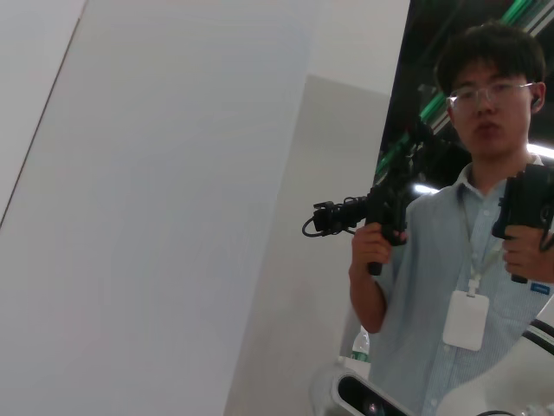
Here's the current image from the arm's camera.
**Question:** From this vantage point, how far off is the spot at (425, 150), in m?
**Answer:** 1.25m

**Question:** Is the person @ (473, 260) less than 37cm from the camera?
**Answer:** No

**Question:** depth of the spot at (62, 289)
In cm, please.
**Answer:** 77cm

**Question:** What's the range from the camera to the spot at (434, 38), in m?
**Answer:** 3.98m

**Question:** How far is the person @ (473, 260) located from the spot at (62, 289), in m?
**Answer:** 0.66m

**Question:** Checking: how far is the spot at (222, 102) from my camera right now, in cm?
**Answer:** 86cm

